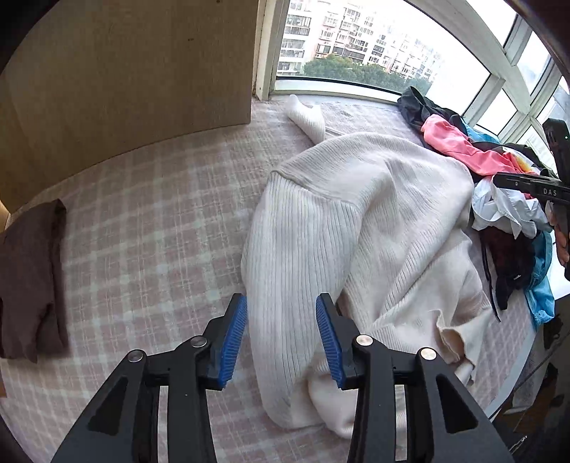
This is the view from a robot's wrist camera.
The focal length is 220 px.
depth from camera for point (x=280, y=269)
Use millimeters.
174 millimeters
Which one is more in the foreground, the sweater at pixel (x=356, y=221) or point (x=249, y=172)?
The sweater at pixel (x=356, y=221)
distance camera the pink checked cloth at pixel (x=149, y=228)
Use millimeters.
205 millimeters
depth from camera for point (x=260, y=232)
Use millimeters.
193 millimeters
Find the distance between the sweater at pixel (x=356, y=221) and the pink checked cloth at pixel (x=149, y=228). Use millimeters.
213 millimeters
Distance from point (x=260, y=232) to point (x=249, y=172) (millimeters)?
100 millimeters
